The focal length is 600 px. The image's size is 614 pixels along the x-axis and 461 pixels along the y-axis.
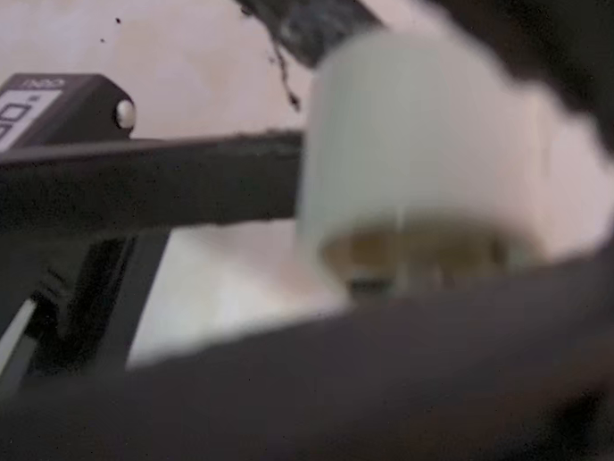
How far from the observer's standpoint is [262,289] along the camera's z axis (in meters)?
0.139

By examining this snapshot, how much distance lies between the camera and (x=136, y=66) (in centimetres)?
19.0

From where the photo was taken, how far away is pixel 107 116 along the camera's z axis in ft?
0.461

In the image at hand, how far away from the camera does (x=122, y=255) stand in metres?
0.145

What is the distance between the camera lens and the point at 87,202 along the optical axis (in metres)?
0.079

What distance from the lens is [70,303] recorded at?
0.447ft

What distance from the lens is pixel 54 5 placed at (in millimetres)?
218

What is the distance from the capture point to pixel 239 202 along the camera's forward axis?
3.25 inches

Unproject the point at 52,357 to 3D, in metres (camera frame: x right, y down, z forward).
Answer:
(-0.050, 0.024, 0.136)

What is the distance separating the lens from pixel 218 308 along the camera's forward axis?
5.53 inches
